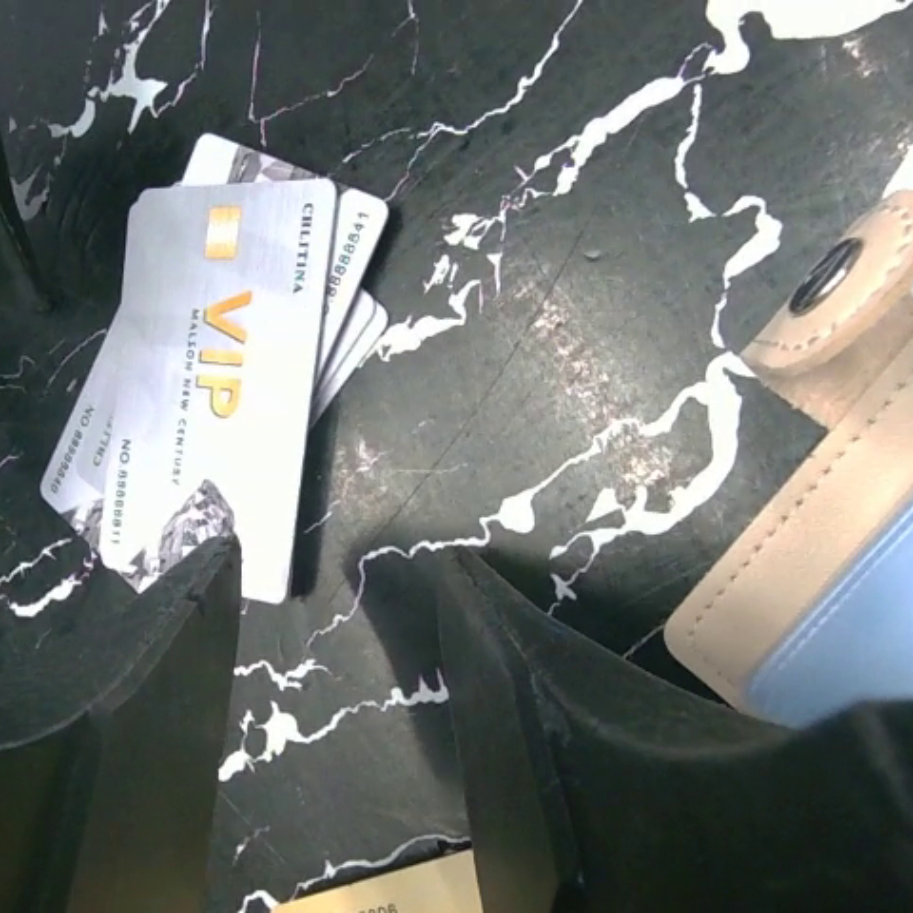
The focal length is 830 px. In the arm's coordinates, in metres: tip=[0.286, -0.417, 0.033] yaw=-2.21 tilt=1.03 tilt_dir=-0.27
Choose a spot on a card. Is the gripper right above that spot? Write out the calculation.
Card: at (219, 318)
Spot straight below the gripper: (373, 557)
Offset right in the image ≈ -0.034 m
Offset up in the image ≈ 0.049 m
Image right, in the arm's axes = (cos(yaw), sin(yaw)) = (cos(-2.21), sin(-2.21)) = (-0.597, -0.803)
Image up, in the arm's axes = (-sin(yaw), cos(yaw)) = (0.803, -0.597)
Move = offset right * image right + offset up * image up = -0.034 * (-0.597, -0.803) + 0.049 * (0.803, -0.597) = (0.060, -0.002) m
Goal = tip + move = (0.286, -0.417) + (0.060, -0.002) = (0.346, -0.419) m
Length of the move = sqrt(0.060^2 + (-0.002)^2) = 0.060 m
Lined up (within 0.02 m)? 0.060 >= 0.02, so no
